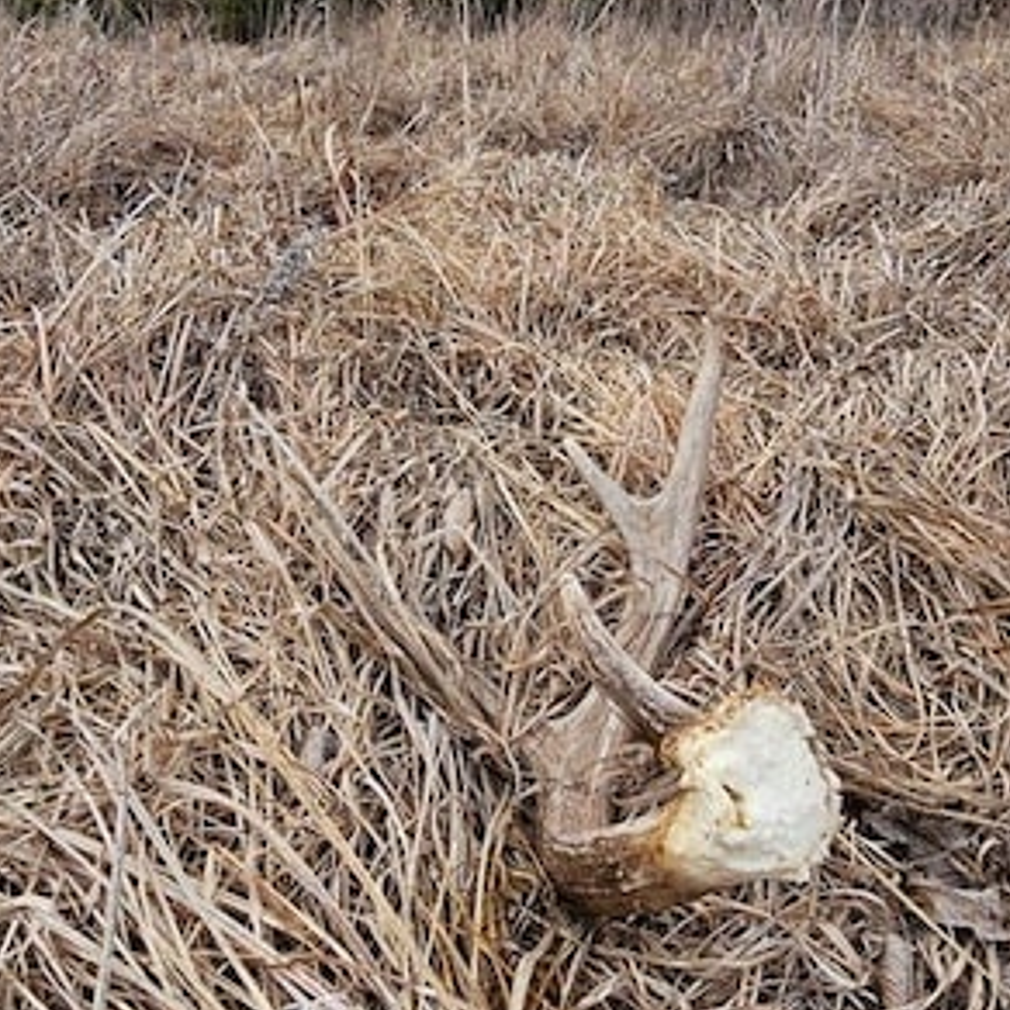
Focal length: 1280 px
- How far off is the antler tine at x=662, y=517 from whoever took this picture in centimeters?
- I'd say 55.6 cm.
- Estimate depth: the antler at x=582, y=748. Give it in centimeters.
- Roughly 48.0 cm from the viewpoint.
